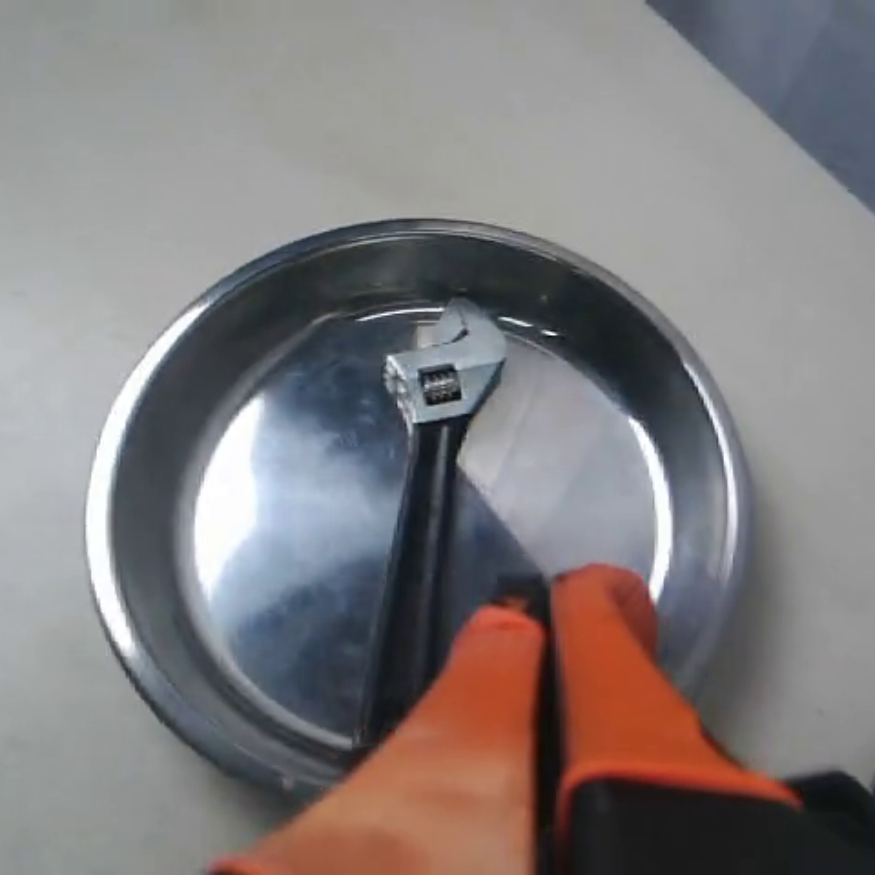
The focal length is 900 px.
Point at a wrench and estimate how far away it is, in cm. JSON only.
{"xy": [429, 493], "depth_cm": 34.5}
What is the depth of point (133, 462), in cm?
30.6
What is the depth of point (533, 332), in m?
0.388
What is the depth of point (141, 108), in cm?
43.5
